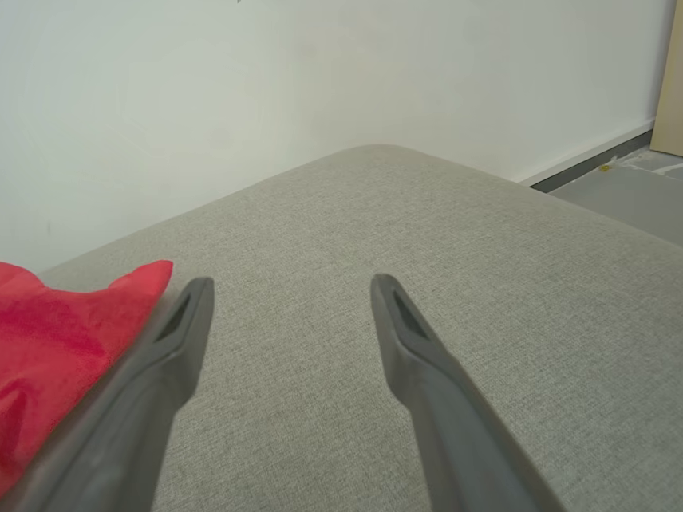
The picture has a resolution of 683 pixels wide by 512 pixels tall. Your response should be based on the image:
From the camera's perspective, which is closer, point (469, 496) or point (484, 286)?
point (469, 496)

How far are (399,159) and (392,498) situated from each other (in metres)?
0.375

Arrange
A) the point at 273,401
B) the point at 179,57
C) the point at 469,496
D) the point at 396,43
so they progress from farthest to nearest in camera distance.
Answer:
the point at 396,43 > the point at 179,57 > the point at 273,401 > the point at 469,496

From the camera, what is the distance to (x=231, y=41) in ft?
1.802

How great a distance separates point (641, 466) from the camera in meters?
0.148

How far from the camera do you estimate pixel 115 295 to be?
227 millimetres

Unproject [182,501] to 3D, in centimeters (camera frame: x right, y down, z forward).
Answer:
(-7.3, 11.3, 16.5)

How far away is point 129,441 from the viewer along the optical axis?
6.1 cm

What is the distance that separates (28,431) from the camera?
17.7cm

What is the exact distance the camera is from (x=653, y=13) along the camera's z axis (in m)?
0.837

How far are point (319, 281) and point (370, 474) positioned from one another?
0.135 m

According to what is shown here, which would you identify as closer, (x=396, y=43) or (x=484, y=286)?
(x=484, y=286)

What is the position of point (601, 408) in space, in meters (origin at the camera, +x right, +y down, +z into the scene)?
(0.112, 0.066, 0.169)

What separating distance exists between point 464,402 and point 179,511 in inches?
6.27

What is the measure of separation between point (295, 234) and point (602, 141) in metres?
0.908

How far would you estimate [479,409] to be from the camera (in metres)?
0.070

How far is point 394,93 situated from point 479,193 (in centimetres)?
39.8

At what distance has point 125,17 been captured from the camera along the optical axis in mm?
487

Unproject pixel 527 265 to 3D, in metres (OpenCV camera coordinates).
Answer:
(0.117, 0.006, 0.253)

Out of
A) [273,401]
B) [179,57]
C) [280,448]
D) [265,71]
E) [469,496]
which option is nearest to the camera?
[469,496]

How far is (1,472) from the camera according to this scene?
0.526ft

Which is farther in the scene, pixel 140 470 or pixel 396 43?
pixel 396 43

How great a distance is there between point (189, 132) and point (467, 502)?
612mm
